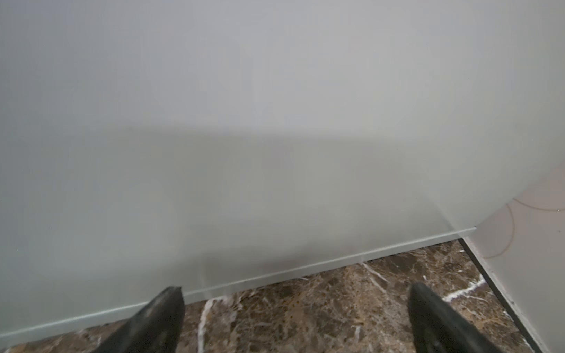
Find the depth of point x=523, y=37. Reply in plain English. Approximately 9.1cm.
For point x=67, y=200 and point x=288, y=58, how much farther from the camera is the first? Reply in plain English. Point x=67, y=200 is 2.0cm farther back.
At what distance from the camera does point x=159, y=210 appear? Reply in plain English. It's roughly 11.2cm from the lens.
